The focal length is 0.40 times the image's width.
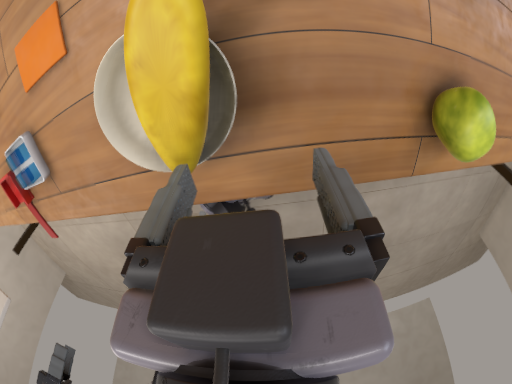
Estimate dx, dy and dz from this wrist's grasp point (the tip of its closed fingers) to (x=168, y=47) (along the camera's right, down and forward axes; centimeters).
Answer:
(-4.7, -6.7, -6.6)

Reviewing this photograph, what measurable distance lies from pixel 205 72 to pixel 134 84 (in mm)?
47

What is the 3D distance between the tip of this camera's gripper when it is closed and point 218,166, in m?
0.11

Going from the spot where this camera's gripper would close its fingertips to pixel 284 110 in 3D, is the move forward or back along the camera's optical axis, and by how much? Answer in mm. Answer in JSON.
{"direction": "forward", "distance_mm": 53}

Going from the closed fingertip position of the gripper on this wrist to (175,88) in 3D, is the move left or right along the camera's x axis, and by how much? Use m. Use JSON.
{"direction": "left", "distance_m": 0.047}

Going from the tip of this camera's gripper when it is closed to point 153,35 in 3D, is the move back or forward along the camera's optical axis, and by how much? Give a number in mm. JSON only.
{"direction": "back", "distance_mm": 74}

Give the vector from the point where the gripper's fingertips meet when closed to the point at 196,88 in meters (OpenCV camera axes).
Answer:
(-0.034, -0.050, -0.040)

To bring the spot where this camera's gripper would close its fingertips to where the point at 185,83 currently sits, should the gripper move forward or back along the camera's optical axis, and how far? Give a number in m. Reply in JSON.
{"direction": "back", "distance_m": 0.046}

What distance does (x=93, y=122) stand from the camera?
20.7 centimetres

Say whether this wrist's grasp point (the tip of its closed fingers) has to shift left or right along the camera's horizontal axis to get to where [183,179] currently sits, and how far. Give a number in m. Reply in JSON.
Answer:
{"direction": "left", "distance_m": 0.048}

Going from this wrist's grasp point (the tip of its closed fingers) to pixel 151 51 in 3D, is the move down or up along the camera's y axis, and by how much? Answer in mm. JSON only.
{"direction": "up", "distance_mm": 65}

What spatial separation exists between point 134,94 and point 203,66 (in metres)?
0.05

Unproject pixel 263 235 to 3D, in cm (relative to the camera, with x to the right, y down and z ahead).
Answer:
(0.2, 1.1, 4.9)

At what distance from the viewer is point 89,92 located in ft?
0.59

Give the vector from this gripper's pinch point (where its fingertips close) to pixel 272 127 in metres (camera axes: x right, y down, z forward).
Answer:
(0.022, -0.056, 0.066)

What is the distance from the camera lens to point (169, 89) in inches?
4.43

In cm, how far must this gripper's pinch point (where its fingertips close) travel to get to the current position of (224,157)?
9.9

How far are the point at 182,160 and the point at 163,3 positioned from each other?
119 mm

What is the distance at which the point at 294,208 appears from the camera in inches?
49.35

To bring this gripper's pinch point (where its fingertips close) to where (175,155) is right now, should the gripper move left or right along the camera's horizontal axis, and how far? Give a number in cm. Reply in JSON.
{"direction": "left", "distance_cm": 6.1}
